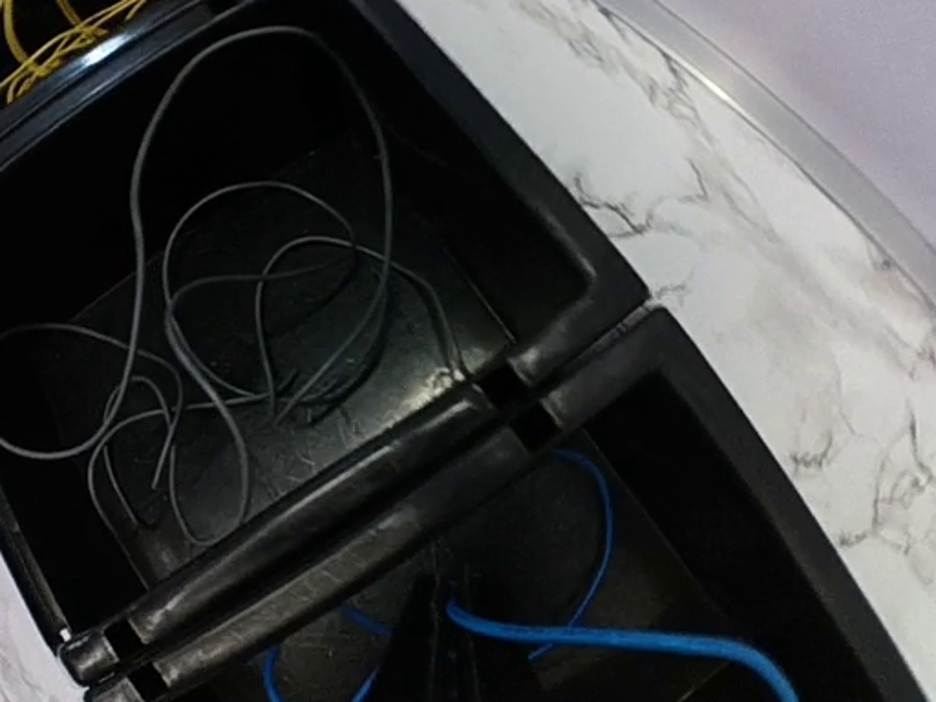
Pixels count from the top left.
Operator: To spot the marble near the end of an edge-to-edge sweep of the photo, should the sweep begin at the right or left edge?
[A] right
[B] left
Robot: B
Operator: Which way should the gripper move sideways to back away from the marble, left or right, from the camera's view?
[A] left
[B] right
Robot: A
